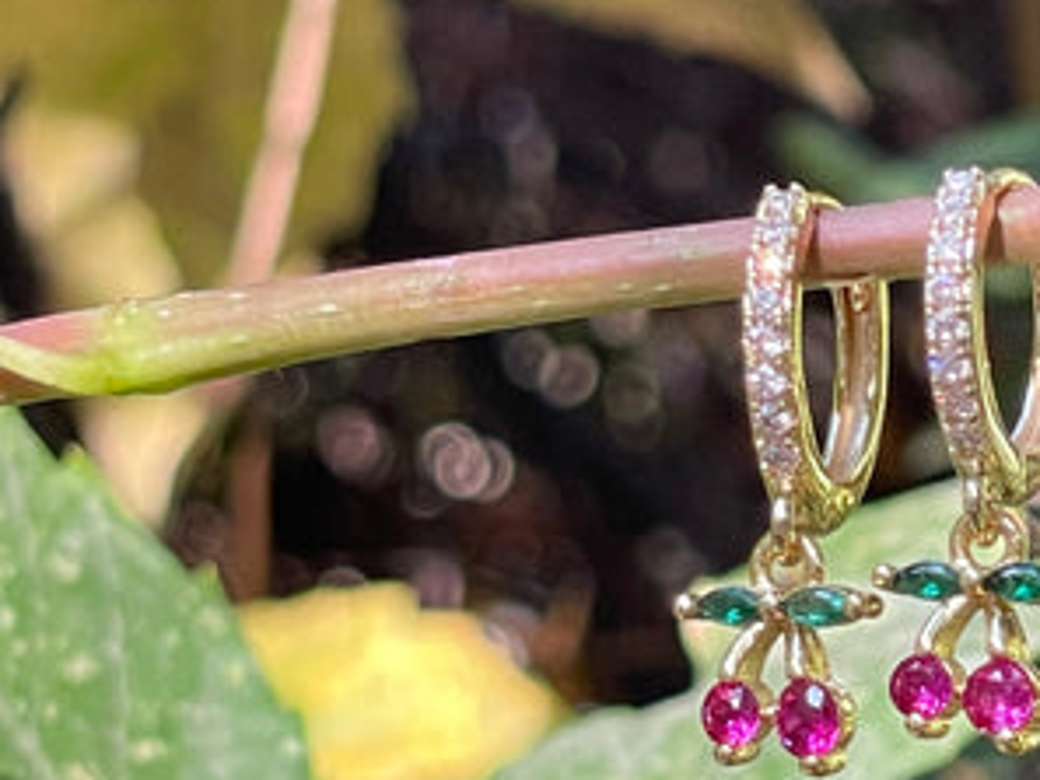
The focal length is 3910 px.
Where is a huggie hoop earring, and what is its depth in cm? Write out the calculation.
Position in the image: (796, 501)
Opposite edges: (782, 746), (817, 194)
Apparent size = √((817 - 782)² + (746 - 194)²) = 553 px
Real size ≈ 2.3 cm
Depth = focal length · real size / apparent size = 3910 · 2.3 / 553 = 16.3 cm
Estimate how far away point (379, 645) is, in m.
0.26
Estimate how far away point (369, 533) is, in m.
0.36
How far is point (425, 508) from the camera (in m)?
0.36
